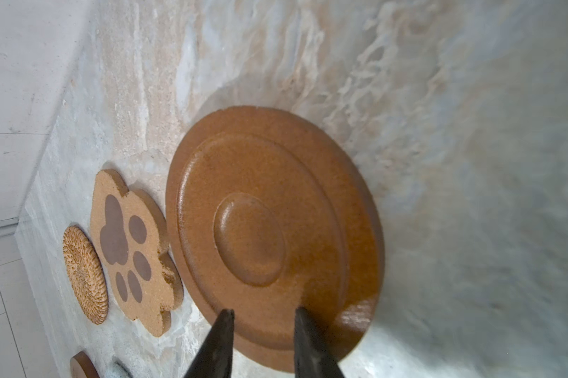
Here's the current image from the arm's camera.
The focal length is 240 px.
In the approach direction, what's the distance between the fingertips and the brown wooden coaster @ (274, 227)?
0.018 m in the pointing direction.
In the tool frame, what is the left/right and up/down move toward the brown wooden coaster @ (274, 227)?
Move the gripper 0.008 m right and 0.030 m up.
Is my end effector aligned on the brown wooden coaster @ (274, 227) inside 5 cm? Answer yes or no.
yes
